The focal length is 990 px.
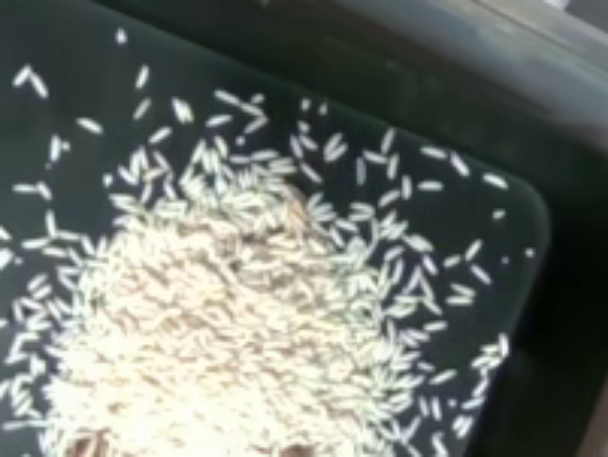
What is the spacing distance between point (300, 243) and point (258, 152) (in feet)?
0.087

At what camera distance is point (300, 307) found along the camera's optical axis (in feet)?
0.861

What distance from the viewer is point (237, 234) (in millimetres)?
258

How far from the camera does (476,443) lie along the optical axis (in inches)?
10.81

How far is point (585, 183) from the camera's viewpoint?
0.251 m

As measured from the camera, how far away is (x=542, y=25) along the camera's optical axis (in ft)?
0.538

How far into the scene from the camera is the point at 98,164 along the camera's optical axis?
25.6cm

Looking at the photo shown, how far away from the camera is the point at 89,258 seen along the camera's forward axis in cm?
25.8

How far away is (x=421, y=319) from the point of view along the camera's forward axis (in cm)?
26.9

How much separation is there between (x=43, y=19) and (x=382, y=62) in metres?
0.088

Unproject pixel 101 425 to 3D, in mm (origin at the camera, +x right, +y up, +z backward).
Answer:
(-53, -51, -260)

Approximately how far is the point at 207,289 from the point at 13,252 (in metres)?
0.051

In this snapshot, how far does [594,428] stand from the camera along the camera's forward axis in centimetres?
27.7

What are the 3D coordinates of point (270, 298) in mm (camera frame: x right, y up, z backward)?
(-9, -18, -261)

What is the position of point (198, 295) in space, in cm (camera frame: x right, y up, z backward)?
(-2.8, -1.7, -25.7)

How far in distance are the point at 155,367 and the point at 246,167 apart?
0.188 ft

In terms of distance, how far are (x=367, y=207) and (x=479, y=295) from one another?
0.040 metres

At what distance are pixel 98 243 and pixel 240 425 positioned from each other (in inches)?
2.40
